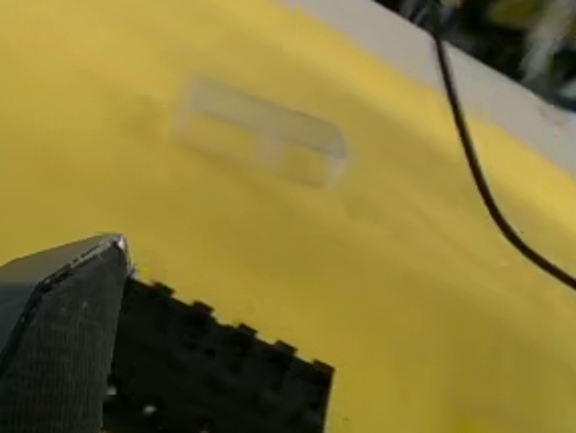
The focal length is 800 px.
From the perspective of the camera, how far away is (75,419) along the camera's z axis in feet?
0.272

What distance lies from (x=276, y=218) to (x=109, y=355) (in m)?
0.291

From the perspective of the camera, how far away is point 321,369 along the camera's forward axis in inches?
10.55

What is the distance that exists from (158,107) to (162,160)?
4.8cm

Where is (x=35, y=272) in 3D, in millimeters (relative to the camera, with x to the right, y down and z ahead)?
(-26, 6, 81)

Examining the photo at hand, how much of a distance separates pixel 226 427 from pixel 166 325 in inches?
1.49

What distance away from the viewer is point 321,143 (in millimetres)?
445

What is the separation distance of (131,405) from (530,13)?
17.1 cm

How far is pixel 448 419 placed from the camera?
328 mm

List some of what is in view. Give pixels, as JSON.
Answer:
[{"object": "clear cover", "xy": [264, 125]}]

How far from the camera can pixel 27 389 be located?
0.070 meters

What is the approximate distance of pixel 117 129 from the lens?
1.287 ft

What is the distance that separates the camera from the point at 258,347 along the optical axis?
10.52 inches

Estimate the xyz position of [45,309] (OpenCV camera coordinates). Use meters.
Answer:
(-0.023, 0.009, 0.075)

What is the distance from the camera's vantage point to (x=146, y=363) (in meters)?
0.246
